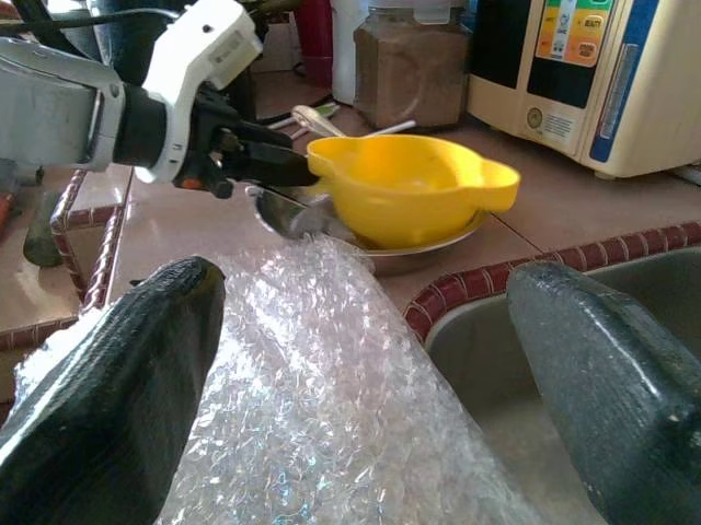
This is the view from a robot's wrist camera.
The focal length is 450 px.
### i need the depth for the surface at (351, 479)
13.1 cm

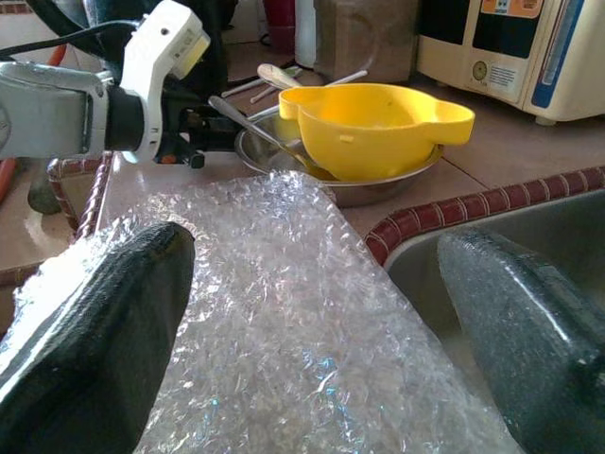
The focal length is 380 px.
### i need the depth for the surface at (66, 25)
41.9 cm

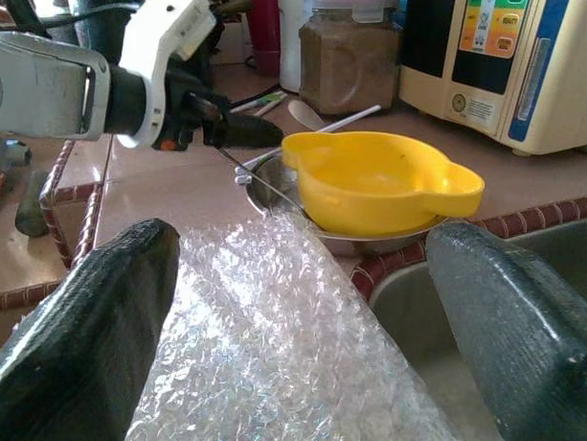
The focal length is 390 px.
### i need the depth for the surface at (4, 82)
20.9 cm

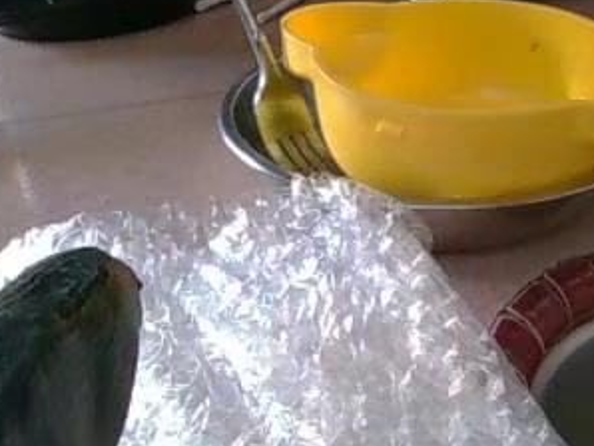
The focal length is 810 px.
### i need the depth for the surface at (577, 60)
28.9 cm

